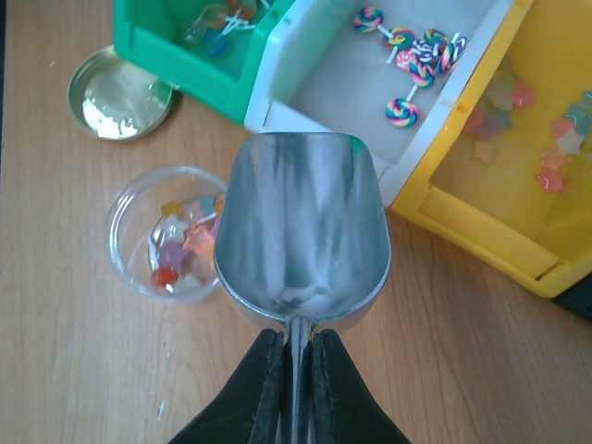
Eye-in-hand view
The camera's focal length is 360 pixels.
the spot at pixel column 226, row 348 z distance from camera - 10 inches
camera range to the spot at pixel column 174, row 376 - 10 inches
direct distance the spot at pixel column 346, row 97–the spot at pixel column 174, row 376 - 10 inches
farther item, the spot at pixel column 346, row 392 vs the spot at pixel column 159, row 337 - the spot at pixel column 159, row 337
farther item, the spot at pixel column 355, row 212 vs the spot at pixel column 524, row 313 - the spot at pixel column 524, row 313
distance between the spot at pixel column 159, row 337 and the spot at pixel column 355, row 212 - 8 inches
